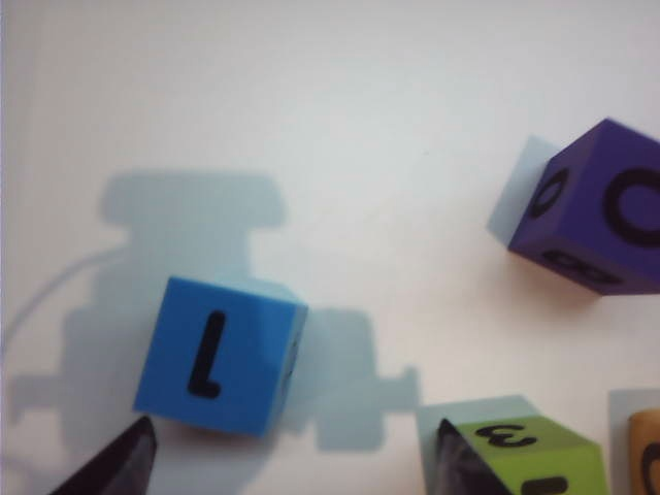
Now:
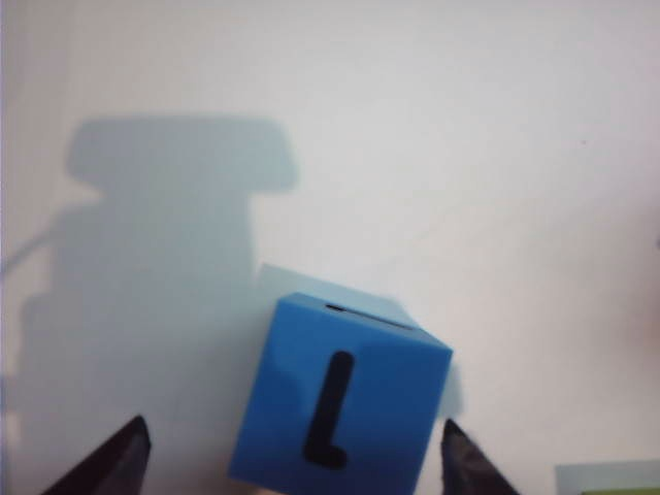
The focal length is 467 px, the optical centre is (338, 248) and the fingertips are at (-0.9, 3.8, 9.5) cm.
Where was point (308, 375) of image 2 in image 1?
[191, 331]
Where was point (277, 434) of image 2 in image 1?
[169, 376]
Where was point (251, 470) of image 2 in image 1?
[150, 404]
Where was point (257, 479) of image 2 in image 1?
[154, 410]
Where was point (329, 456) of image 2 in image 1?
[207, 389]
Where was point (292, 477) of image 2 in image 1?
[180, 407]
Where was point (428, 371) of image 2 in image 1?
[281, 319]
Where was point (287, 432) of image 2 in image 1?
[176, 374]
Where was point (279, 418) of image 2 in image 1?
[170, 364]
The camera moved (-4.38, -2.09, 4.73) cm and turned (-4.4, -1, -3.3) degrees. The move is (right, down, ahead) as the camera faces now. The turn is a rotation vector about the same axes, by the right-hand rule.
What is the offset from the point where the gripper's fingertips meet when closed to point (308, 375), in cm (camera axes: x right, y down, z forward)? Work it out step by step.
Same point in image 1: (191, 331)
Lens distortion: small
Corrected for the turn = (191, 331) rotated by (4.4, 1, 3.3) degrees = (198, 286)
Parallax in x = 198 - 308 = -110 px
Pixels from centre = 198 - 338 = -140 px
Depth = (focal length * move right - pixels from centre * move ahead) / parallax = (467 * (-4.38) - (-140) * 4.73) / (-110) = (-2045.46 - (-662.2)) / (-110) = -1383.26 / (-110) = 12.6 cm
Right of the camera = (x - centre x) * depth / focal length = (308 - 338) * 12.6 / 467 = -0.8 cm
Down from the camera = (y - centre y) * depth / focal length = (375 - 248) * 12.6 / 467 = 3.4 cm
From the fingertips = (right, down, depth) - fingertips = (-0.8, 3.4, 12.6) - (-0.9, 3.8, 9.5) = (0.1, -0.4, 3.1) cm
Between the fingers? no
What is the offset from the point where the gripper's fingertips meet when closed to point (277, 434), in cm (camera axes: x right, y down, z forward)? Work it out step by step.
Same point in image 1: (169, 376)
Lens distortion: small
Corrected for the turn = (169, 376) rotated by (4.4, 1, 3.3) degrees = (175, 328)
Parallax in y = 328 - 434 = -106 px
Pixels from centre = 328 - 248 = 80 px
Depth = (focal length * move down - pixels from centre * move ahead) / parallax = (467 * (-2.09) - 80 * 4.73) / (-106) = (-976.03 - 378.4) / (-106) = -1354.43 / (-106) = 12.8 cm
Right of the camera = (x - centre x) * depth / focal length = (277 - 338) * 12.8 / 467 = -1.7 cm
Down from the camera = (y - centre y) * depth / focal length = (434 - 248) * 12.8 / 467 = 5.1 cm
From the fingertips = (right, down, depth) - fingertips = (-1.7, 5.1, 12.8) - (-0.9, 3.8, 9.5) = (-0.8, 1.3, 3.3) cm
Between the fingers? no
